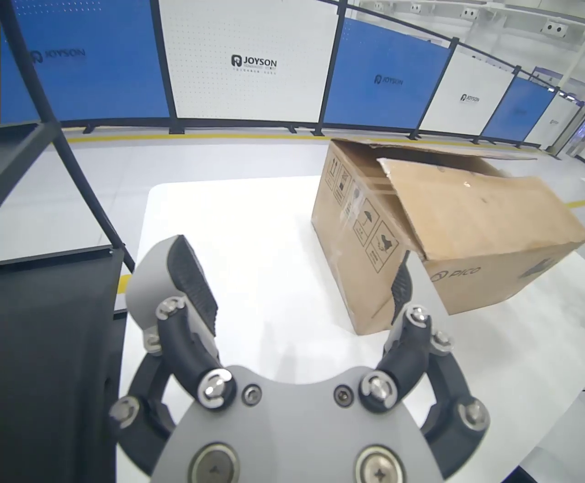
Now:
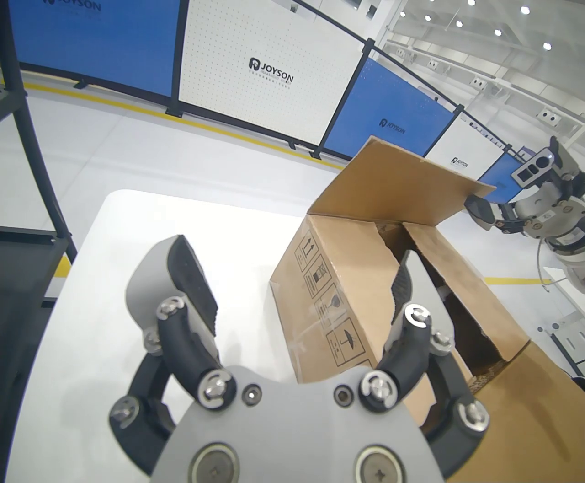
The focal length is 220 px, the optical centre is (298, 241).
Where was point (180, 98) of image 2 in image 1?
[178, 115]
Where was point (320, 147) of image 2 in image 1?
[320, 124]
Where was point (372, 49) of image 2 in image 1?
[347, 8]
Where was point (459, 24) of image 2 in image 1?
out of view
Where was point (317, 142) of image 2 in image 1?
[316, 120]
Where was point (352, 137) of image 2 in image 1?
[350, 104]
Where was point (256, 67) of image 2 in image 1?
[239, 63]
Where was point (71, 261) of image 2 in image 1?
[131, 271]
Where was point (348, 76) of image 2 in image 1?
[331, 43]
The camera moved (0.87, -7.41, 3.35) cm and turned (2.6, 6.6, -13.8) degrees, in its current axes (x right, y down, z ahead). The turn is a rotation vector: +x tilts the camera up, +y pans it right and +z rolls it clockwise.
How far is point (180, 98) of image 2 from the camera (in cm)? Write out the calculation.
Same point in image 1: (178, 115)
Lens distortion: too large to triangulate
Depth ≈ 189.1 cm
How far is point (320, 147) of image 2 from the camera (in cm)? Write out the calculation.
Same point in image 1: (320, 124)
Lens distortion: small
Corrected for the turn = (320, 124) rotated by (-2.6, -6.6, 13.8) degrees = (320, 143)
Shift in y = 143 - 147 = -4 px, too small to triangulate
Depth ≈ 248.8 cm
